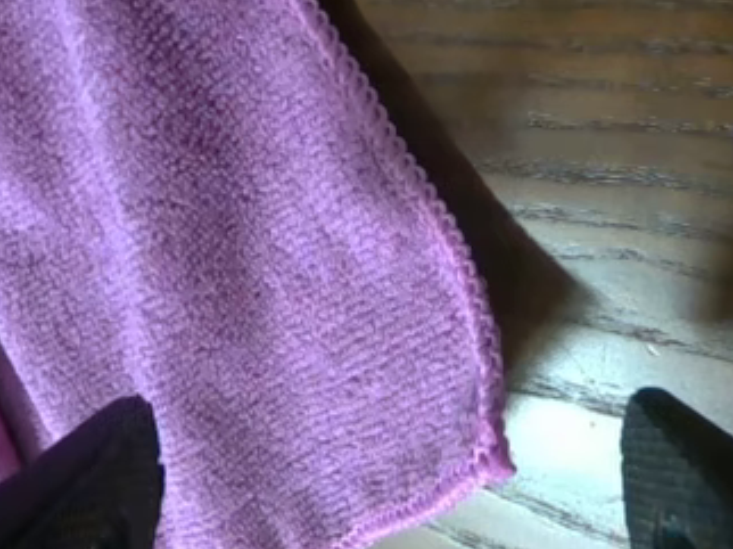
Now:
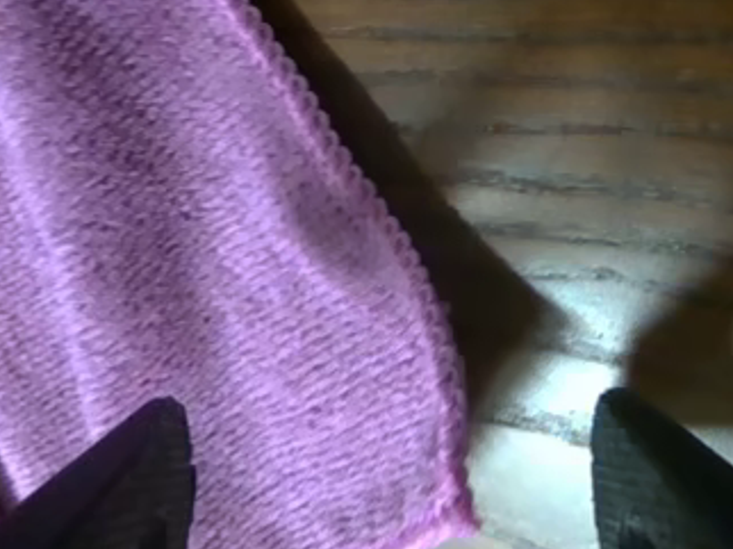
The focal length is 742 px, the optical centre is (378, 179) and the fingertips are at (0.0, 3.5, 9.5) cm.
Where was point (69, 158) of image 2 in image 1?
[147, 140]
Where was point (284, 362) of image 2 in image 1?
[327, 335]
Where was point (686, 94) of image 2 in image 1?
[705, 97]
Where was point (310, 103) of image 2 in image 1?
[371, 98]
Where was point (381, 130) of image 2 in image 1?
[430, 124]
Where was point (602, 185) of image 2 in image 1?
[627, 176]
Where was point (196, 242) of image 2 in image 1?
[252, 223]
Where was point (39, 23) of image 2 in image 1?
[131, 19]
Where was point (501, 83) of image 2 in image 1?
[542, 84]
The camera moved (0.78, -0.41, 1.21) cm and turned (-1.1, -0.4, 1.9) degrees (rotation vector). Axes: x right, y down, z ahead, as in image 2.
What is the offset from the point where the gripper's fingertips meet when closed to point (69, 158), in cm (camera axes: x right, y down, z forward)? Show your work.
Match in image 1: (147, 140)
Lens distortion: small
Without the rotation = (147, 140) rotated by (1.1, 0.4, -1.9) degrees = (151, 133)
Shift in x = 151 − 69 = 82 px
Pixels from centre = 151 − 378 = -227 px
Depth = (focal length × move right − pixels from centre × move ahead) ÷ shift = (742 × 0.78 − (-227) × 1.21) ÷ 82 = (578.76 − (-274.67)) ÷ 82 = 853.43 ÷ 82 = 10.4 cm
Right of the camera = (x − centre x) × depth ÷ focal length = (69 − 378) × 10.4 ÷ 742 = -4.3 cm
Down from the camera = (y − centre y) × depth ÷ focal length = (158 − 179) × 10.4 ÷ 742 = -0.3 cm
From the fingertips = (right, down, depth) − fingertips = (-4.3, -0.3, 10.4) − (0.0, 3.5, 9.5) = (-4.3, -3.8, 0.9) cm
Between the fingers? no
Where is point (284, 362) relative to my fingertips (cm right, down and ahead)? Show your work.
Match in image 1: (327, 335)
Lens distortion: small
Without the rotation = (327, 335) rotated by (1.1, 0.4, -1.9) degrees = (337, 322)
Shift in x = 337 − 284 = 53 px
Pixels from centre = 337 − 378 = -41 px
Depth = (focal length × move right − pixels from centre × move ahead) ÷ shift = (742 × 0.78 − (-41) × 1.21) ÷ 53 = (578.76 − (-49.61)) ÷ 53 = 628.37 ÷ 53 = 11.9 cm
Right of the camera = (x − centre x) × depth ÷ focal length = (284 − 378) × 11.9 ÷ 742 = -1.5 cm
Down from the camera = (y − centre y) × depth ÷ focal length = (362 − 179) × 11.9 ÷ 742 = 2.9 cm
From the fingertips = (right, down, depth) − fingertips = (-1.5, 2.9, 11.9) − (0.0, 3.5, 9.5) = (-1.5, -0.6, 2.4) cm
Between the fingers? no
